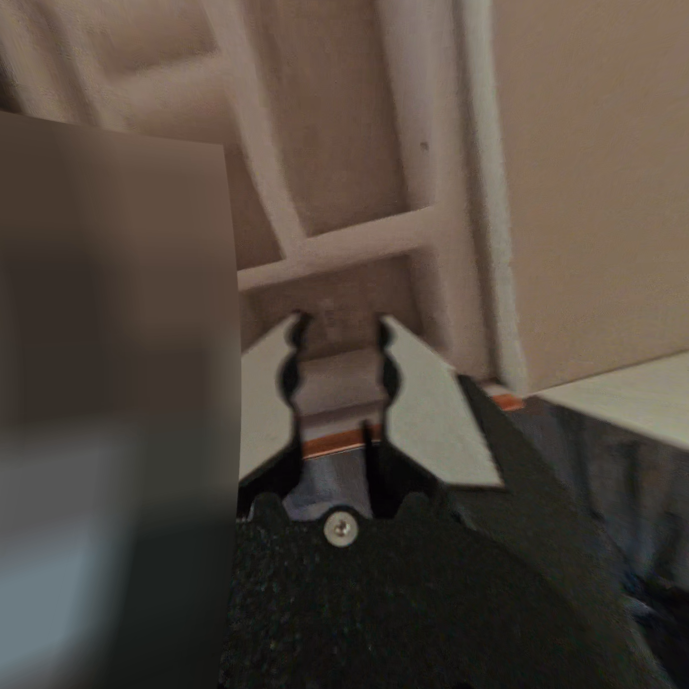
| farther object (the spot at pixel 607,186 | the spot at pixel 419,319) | spot at pixel 419,319 |
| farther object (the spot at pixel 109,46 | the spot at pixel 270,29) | spot at pixel 270,29 |
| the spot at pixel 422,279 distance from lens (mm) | 159 |
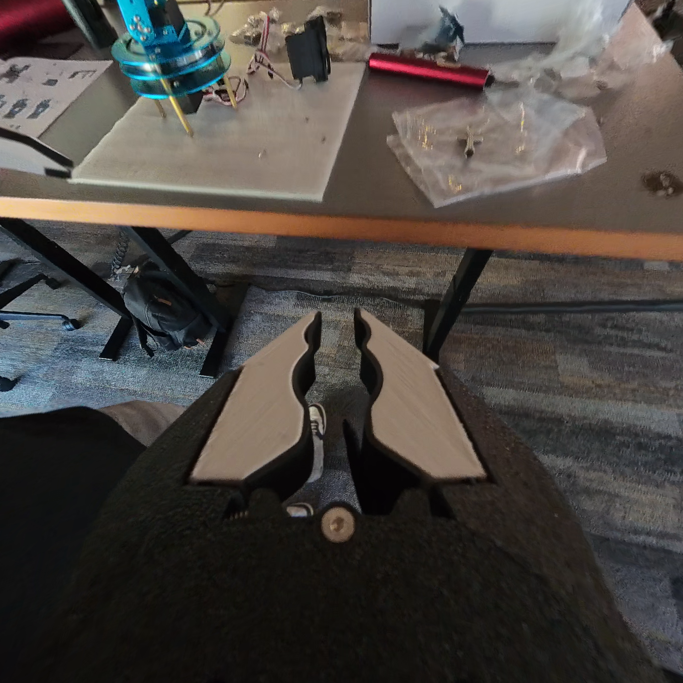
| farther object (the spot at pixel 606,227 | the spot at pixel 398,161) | spot at pixel 398,161 |
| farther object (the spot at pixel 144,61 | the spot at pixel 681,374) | spot at pixel 681,374 |
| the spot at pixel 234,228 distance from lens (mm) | 321 |
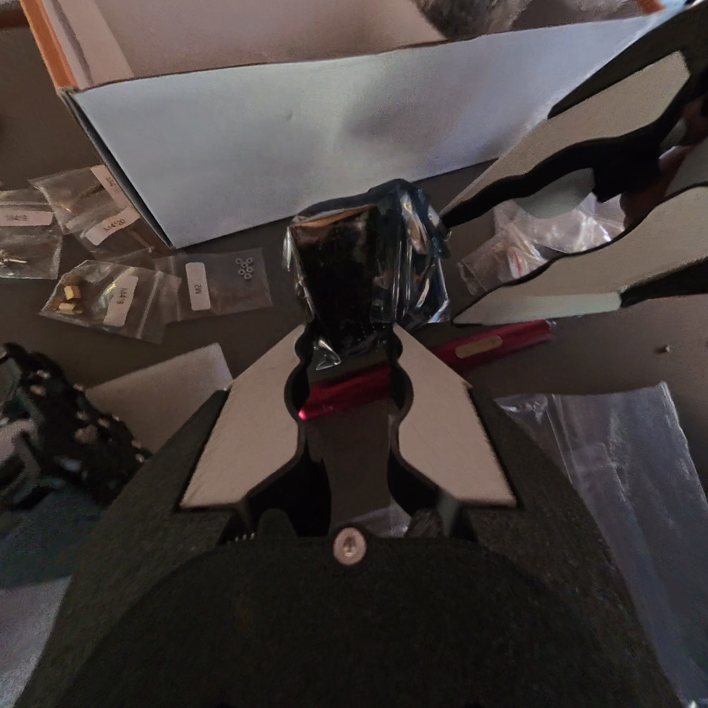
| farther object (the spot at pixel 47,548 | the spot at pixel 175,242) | spot at pixel 175,242 |
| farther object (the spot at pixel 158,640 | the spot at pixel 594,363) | spot at pixel 594,363 |
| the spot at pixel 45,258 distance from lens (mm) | 167 |
